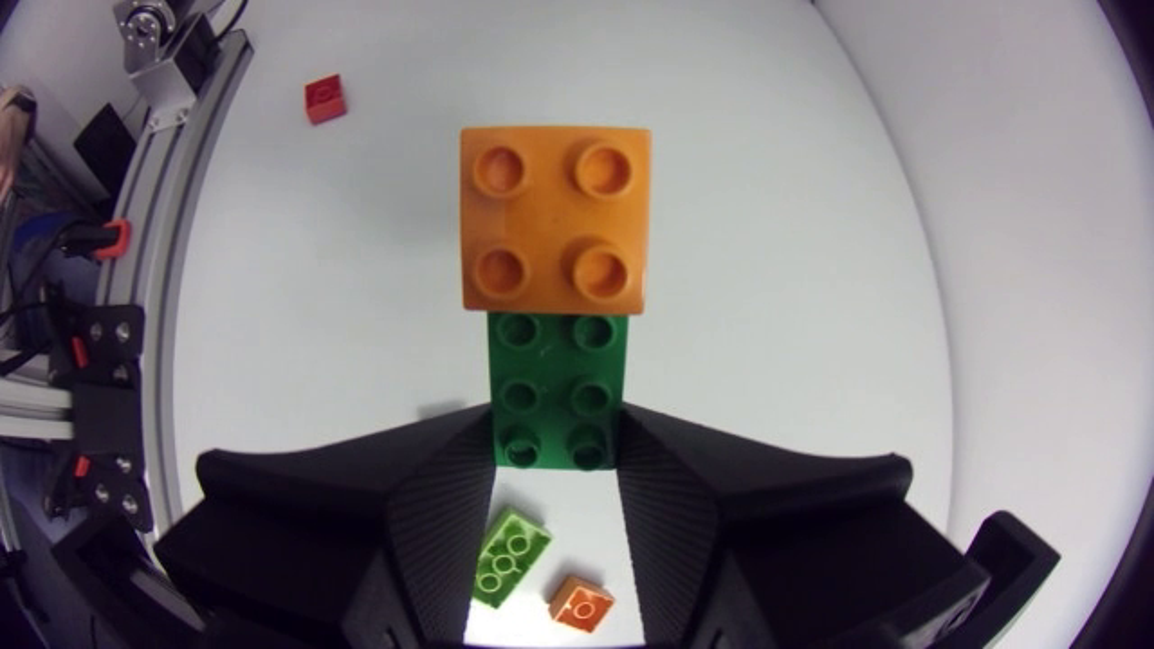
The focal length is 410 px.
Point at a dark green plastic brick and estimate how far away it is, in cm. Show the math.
Pixel: (556, 363)
Edge pixels: (491, 389), (621, 395)
Size in pixels = √((621 − 491)² + (395 − 389)²) = 130 px
True size ≈ 3.1 cm
Distance = focal length × true size ÷ size in pixels = 410 × 3.1 ÷ 130 = 9.8 cm
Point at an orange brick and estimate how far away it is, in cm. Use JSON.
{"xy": [554, 222], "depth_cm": 6.9}
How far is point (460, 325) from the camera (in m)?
0.258
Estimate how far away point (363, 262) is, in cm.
25.3
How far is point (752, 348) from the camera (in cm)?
30.4
